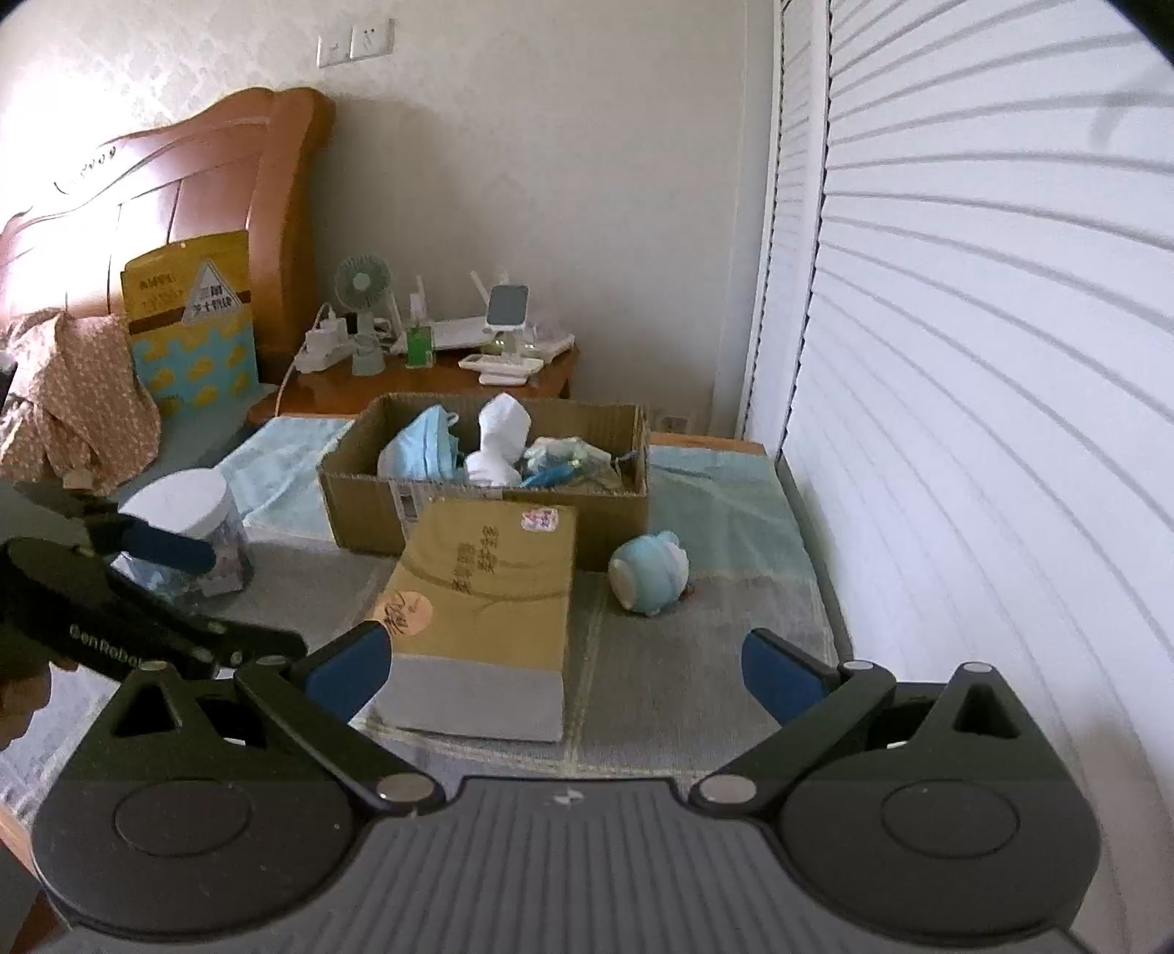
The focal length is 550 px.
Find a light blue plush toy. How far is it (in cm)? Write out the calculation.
Location: (650, 573)
Edge pixels: (613, 592), (686, 555)
Size in pixels = sqrt((686 - 613)^2 + (592 - 555)^2) = 82 px
Physical size: about 5.0 cm
Depth = focal length * physical size / size in pixels = 550 * 5.0 / 82 = 33.5 cm
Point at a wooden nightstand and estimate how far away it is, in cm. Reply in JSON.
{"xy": [439, 374], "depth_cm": 87.4}
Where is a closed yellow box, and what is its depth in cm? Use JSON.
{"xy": [483, 579], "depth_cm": 27.1}
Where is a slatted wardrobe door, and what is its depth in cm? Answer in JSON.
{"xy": [990, 366], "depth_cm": 18.3}
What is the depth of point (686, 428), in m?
1.114
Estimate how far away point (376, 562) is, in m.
0.375
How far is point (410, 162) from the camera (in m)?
0.898
